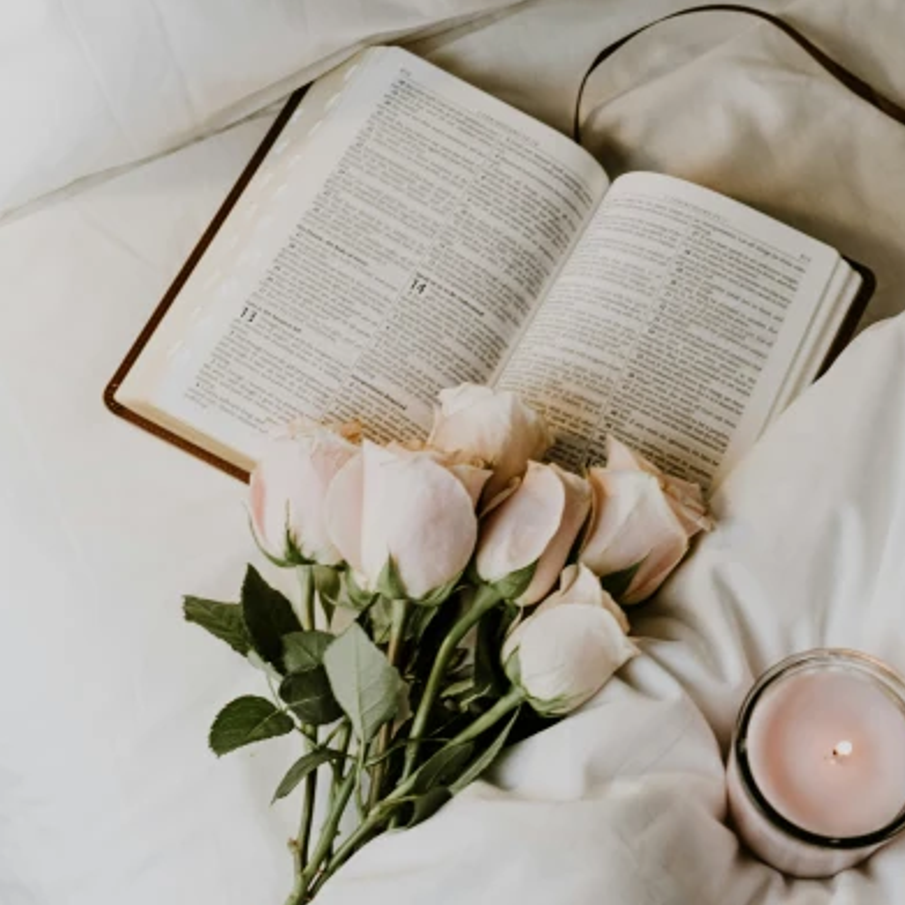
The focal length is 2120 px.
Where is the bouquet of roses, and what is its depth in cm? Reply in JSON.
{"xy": [431, 607], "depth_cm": 73.2}
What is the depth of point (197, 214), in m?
0.91
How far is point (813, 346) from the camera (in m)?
0.87
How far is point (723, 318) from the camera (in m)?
0.86
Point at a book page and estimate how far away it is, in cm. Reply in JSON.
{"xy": [383, 262], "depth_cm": 88.0}
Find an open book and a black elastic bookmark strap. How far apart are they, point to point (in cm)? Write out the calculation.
Open book: pixel (482, 290), depth ≈ 87.9 cm
Black elastic bookmark strap: pixel (806, 49), depth ≈ 94.4 cm
Difference in the image plane ≈ 18.2 cm
Depth difference = 94.4 - 87.9 = 6.5 cm
Distance = sqrt(difference in the image plane^2 + depth difference^2) = sqrt(18.2^2 + 6.5^2) = 19.3 cm
